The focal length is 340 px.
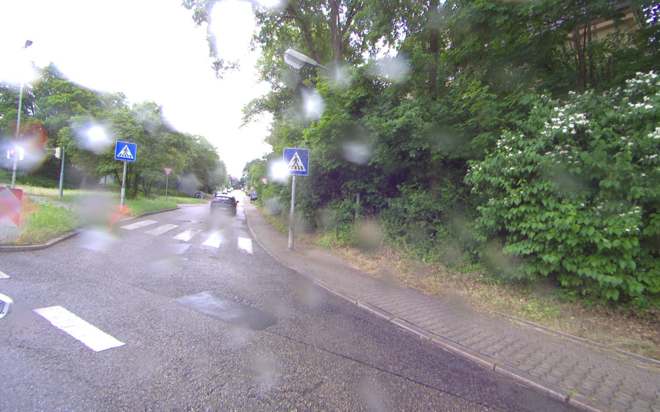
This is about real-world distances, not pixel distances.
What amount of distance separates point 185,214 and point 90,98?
26.0 metres

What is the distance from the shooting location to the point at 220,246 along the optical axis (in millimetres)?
10433

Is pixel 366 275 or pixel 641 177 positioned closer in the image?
pixel 641 177

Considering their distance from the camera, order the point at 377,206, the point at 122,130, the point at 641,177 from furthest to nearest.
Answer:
the point at 122,130 > the point at 377,206 > the point at 641,177

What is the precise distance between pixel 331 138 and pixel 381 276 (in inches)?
168

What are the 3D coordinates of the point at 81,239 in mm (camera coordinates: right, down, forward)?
(-6270, 595, 8495)

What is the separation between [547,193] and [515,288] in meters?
2.01

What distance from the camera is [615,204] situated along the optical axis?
511cm

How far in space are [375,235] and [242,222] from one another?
1201cm

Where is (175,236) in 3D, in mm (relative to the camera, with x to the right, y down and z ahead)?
(-5217, 677, 11335)

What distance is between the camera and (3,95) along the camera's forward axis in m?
40.5

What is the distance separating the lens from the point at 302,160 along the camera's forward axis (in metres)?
11.0

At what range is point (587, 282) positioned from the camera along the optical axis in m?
5.91

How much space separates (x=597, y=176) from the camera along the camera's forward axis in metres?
5.11

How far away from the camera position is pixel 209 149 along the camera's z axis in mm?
65631

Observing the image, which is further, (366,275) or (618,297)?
(366,275)

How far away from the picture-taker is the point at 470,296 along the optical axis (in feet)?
21.1

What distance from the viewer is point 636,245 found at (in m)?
4.84

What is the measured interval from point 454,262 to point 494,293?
1.29 meters

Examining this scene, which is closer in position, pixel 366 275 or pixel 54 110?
pixel 366 275

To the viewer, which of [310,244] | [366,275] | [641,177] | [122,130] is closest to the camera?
[641,177]

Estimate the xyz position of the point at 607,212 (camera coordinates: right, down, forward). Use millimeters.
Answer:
(4237, -38, 5202)

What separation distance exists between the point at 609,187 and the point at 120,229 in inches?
502
